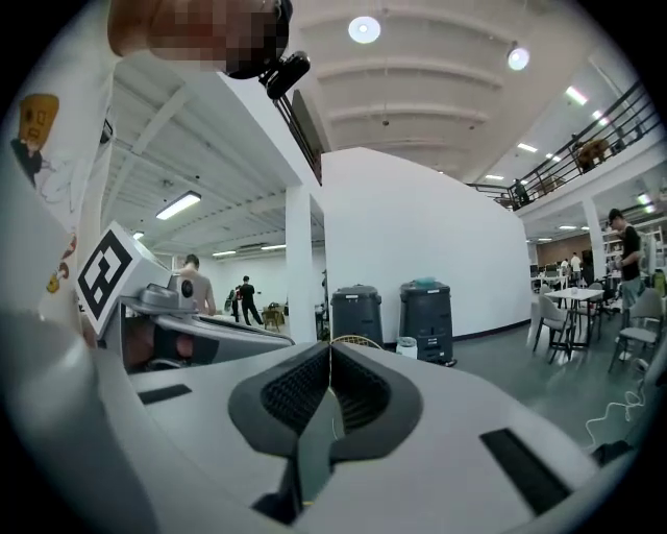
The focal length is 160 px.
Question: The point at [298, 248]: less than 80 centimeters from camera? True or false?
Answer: false

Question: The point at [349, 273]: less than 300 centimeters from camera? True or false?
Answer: true

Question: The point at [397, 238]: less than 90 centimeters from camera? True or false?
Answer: false

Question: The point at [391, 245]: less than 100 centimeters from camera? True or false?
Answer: false

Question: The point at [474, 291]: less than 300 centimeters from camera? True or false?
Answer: true

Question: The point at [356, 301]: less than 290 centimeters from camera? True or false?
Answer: true

